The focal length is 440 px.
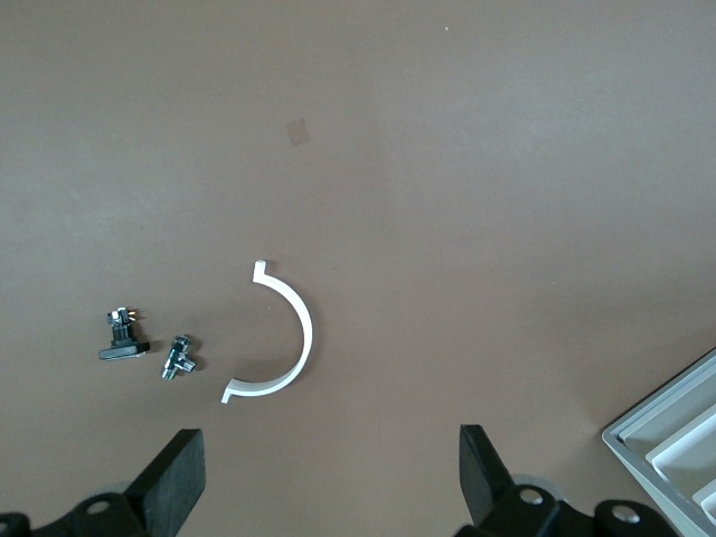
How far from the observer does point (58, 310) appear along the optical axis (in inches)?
22.71

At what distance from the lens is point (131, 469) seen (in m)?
0.611

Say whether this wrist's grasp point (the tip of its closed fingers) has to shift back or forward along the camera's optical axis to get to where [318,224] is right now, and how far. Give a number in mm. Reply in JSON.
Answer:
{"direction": "forward", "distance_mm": 389}

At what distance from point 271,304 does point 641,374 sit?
1.645ft

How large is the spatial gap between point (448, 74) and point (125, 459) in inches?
26.54

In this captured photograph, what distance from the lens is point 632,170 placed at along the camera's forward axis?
53.3 centimetres

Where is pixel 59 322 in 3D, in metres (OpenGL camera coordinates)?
(-0.407, -0.067, -0.580)

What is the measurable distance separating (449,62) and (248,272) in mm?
360

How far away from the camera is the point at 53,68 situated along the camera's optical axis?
529mm

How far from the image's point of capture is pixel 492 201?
0.543 m

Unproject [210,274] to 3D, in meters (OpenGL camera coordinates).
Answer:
(-0.197, -0.002, -0.566)

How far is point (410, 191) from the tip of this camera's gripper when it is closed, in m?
0.420

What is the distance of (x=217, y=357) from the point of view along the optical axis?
58.2cm

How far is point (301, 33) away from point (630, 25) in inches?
15.36

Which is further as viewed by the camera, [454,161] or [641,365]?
[641,365]

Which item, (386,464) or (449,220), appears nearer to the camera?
(449,220)

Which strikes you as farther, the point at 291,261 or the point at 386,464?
the point at 386,464

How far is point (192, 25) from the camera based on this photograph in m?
0.519

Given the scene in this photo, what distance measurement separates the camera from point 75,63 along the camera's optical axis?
1.732ft

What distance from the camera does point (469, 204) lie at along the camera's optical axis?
0.544 meters

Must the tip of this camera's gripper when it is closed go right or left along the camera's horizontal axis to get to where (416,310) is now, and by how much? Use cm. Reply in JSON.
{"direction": "right", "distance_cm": 8.2}

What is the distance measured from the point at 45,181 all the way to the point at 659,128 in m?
0.772

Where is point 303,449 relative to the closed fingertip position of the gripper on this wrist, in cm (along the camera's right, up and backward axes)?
(-7.0, -18.3, -43.8)

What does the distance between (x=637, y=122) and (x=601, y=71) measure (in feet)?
0.251

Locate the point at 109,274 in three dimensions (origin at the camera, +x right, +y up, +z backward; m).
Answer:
(-0.333, -0.002, -0.568)
